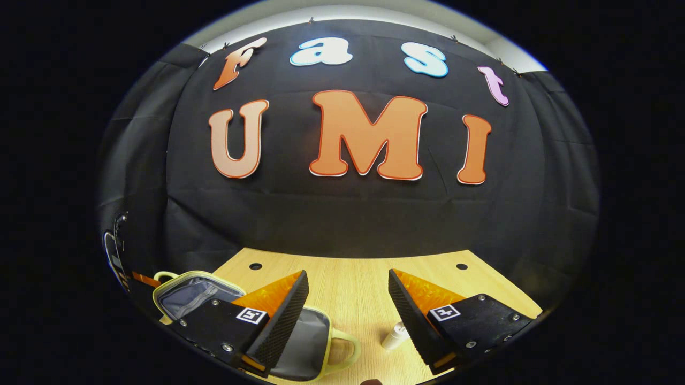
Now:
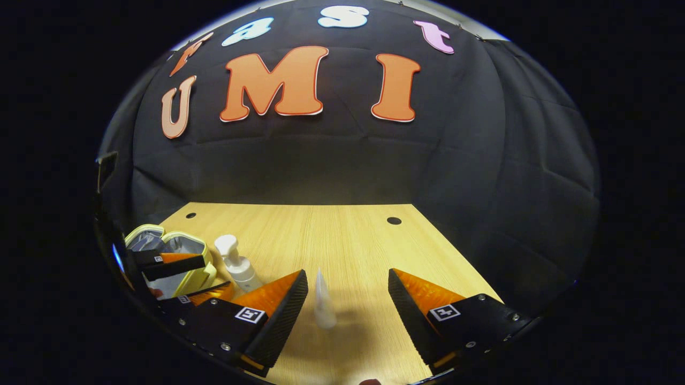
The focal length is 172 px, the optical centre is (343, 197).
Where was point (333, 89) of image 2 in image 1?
[429, 151]
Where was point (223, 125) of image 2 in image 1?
[311, 178]
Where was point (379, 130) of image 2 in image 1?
[460, 193]
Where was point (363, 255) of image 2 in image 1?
hidden
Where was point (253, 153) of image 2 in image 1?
[346, 211]
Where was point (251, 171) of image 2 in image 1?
[339, 229]
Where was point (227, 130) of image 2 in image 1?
[316, 184]
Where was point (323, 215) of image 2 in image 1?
[409, 269]
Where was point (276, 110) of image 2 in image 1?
[378, 171]
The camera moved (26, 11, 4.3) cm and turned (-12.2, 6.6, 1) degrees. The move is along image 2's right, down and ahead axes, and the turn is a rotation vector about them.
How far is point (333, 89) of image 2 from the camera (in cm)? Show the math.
Same point in image 1: (429, 151)
Lens distortion: too large to triangulate
Estimated depth ~ 44.5 cm
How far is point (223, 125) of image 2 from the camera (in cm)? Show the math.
Same point in image 1: (311, 178)
Lens distortion: too large to triangulate
Estimated depth ~ 45.3 cm
